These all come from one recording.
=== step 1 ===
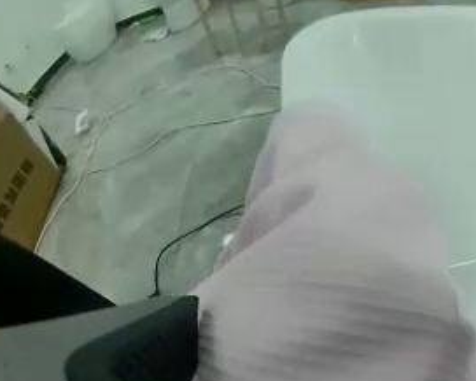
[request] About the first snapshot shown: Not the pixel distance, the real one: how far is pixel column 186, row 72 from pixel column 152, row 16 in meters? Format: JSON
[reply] {"answer_m": 1.60}
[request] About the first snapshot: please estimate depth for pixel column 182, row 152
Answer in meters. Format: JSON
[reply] {"answer_m": 1.24}
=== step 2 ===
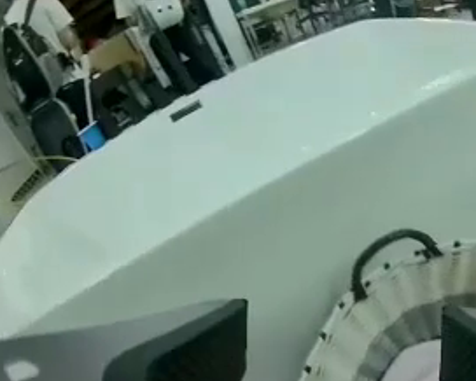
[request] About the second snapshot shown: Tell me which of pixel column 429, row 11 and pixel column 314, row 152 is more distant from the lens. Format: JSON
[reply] {"answer": "pixel column 429, row 11"}
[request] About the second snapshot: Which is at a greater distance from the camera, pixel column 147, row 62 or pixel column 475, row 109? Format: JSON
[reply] {"answer": "pixel column 147, row 62"}
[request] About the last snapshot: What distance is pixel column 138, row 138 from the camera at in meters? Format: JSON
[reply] {"answer_m": 0.77}
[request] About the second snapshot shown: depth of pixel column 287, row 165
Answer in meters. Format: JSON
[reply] {"answer_m": 0.26}
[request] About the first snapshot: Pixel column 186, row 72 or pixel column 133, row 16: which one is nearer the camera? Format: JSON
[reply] {"answer": "pixel column 186, row 72"}
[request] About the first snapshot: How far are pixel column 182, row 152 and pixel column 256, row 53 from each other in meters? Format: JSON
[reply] {"answer_m": 0.76}
